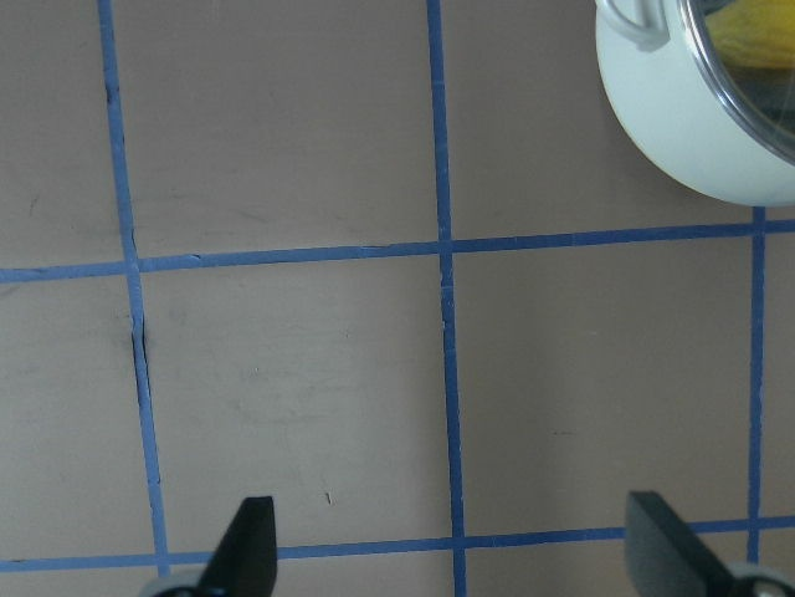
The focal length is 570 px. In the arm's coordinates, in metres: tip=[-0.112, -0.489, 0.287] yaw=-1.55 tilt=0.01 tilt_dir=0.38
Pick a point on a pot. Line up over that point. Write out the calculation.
Pot: at (708, 115)
Where the gripper would land: (418, 338)
Offset right in the picture ≈ 0.155 m
Offset up in the picture ≈ 0.141 m
Picture right, in the arm's axes = (cos(yaw), sin(yaw)) = (cos(-1.55), sin(-1.55)) = (0.021, -1.000)
Picture up, in the arm's axes = (-sin(yaw), cos(yaw)) = (1.000, 0.021)
Move = offset right · picture right + offset up · picture up = 0.155 · (0.021, -1.000) + 0.141 · (1.000, 0.021) = (0.144, -0.152) m
Goal = tip + move = (-0.112, -0.489) + (0.144, -0.152) = (0.032, -0.641) m
Length of the move = √(0.144² + (-0.152)²) = 0.209 m
Lined up to begin with (within 0.02 m)? 0.209 ≥ 0.02, so no
